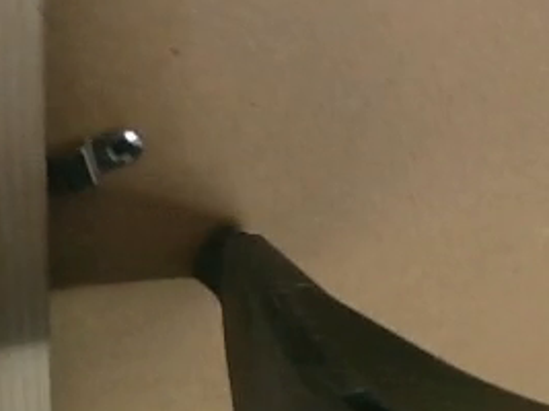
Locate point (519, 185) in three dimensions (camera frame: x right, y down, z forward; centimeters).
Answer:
(4.9, -0.4, 17.4)

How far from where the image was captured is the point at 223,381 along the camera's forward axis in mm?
183

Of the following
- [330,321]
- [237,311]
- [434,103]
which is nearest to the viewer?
[330,321]

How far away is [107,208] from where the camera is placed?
0.486ft

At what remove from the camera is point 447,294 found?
0.18 metres

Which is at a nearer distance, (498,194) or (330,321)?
(330,321)

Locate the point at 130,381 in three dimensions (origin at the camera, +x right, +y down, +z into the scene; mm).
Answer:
(-31, 38, 174)

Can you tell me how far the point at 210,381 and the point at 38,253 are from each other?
5.9 cm

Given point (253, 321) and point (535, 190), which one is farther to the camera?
point (535, 190)

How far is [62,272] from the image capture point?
15.3 cm

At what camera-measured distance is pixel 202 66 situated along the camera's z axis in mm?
139

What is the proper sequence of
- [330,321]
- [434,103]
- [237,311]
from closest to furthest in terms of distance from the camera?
1. [330,321]
2. [237,311]
3. [434,103]

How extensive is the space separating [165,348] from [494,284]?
7.3 cm

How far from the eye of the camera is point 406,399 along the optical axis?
7.9cm

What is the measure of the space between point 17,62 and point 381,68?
0.07 metres

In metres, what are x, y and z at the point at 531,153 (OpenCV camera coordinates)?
(0.050, -0.011, 0.171)

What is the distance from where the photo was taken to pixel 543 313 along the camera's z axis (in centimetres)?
19.7

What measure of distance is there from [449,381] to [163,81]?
0.243 feet

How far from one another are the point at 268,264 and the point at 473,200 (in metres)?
0.06

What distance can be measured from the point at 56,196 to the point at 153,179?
0.02 meters

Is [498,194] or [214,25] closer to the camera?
[214,25]

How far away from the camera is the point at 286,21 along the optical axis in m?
0.14

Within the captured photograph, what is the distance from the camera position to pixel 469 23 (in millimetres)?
151
